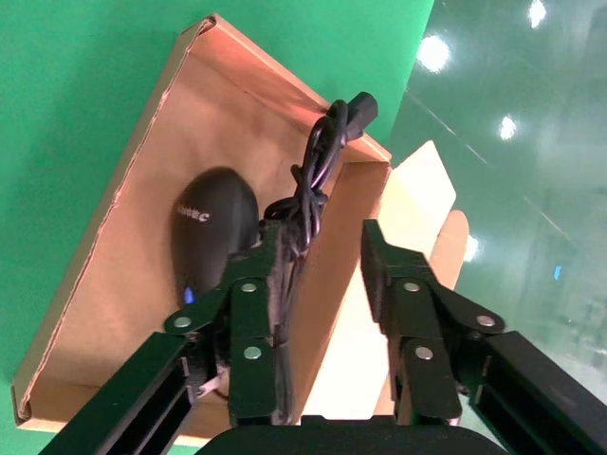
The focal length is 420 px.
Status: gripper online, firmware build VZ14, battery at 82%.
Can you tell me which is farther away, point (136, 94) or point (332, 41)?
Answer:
Point (332, 41).
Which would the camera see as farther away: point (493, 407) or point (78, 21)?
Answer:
Point (78, 21).
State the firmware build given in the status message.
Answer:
VZ14
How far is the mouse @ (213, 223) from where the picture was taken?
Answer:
10.2 inches.
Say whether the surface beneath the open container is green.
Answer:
Yes, the surface under it is green.
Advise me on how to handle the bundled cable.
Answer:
Grip the bundle gently around its middle and lift it slowly so it doesn't snag on anything.
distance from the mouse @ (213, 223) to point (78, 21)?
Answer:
5.2 inches.
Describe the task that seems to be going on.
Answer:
The robot gripper seems to be packing items into a box or taking them out of it.
